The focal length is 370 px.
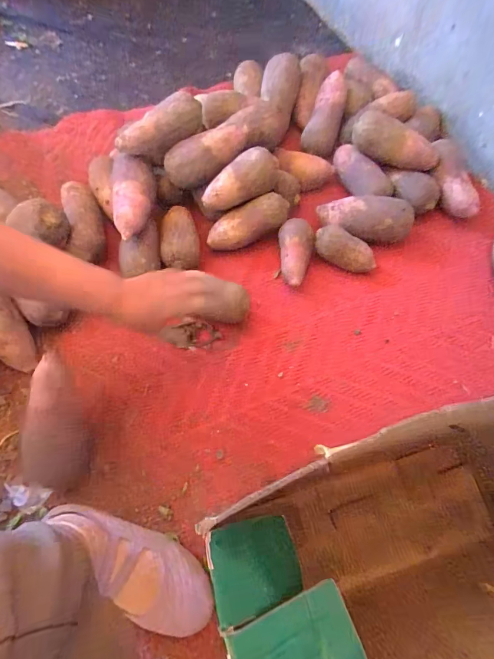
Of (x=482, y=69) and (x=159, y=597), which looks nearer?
(x=159, y=597)

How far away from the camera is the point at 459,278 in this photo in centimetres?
66.1

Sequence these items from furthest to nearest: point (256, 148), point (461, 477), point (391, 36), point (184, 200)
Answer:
point (391, 36)
point (184, 200)
point (256, 148)
point (461, 477)

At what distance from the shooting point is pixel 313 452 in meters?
0.550

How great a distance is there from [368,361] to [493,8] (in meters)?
0.608

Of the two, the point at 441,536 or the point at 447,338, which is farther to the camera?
the point at 447,338

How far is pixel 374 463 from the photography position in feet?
1.733

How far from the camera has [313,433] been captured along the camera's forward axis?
0.558 m

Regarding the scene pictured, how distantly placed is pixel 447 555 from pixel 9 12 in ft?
4.773

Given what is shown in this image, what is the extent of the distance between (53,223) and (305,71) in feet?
1.960

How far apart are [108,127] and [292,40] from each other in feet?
1.799

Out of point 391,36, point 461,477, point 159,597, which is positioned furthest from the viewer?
point 391,36

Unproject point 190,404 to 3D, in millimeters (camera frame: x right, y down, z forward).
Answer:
(-91, 120, 589)

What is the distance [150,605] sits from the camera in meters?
0.436

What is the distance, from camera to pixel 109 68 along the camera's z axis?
87.0cm

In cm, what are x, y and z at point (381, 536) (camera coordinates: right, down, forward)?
(18.0, 27.9, 49.6)

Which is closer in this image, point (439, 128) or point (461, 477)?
point (461, 477)

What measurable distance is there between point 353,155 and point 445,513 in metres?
0.630

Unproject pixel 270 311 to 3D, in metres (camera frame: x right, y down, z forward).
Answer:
(0.041, -0.031, 0.640)

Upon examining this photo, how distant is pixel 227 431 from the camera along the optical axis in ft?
1.861

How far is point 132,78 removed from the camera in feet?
2.865

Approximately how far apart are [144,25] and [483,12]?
735 millimetres

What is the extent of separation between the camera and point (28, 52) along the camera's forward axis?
0.890 m
